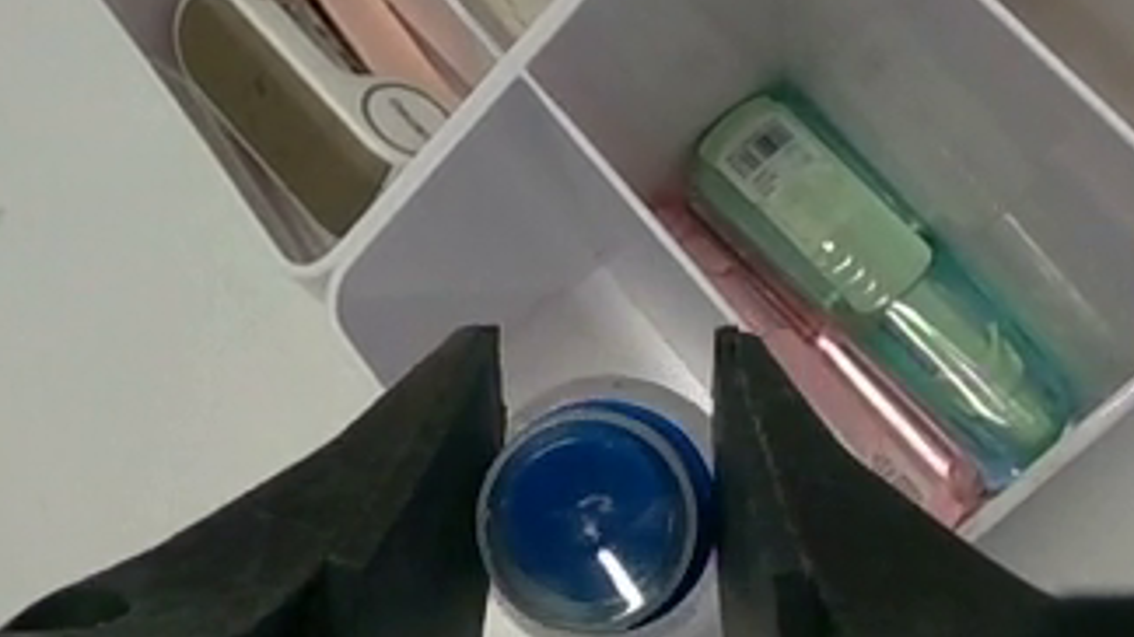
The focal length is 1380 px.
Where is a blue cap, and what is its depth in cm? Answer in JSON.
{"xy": [600, 495], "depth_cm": 12.8}
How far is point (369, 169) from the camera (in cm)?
26.6
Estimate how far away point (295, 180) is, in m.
0.275
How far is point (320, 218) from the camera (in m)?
0.274
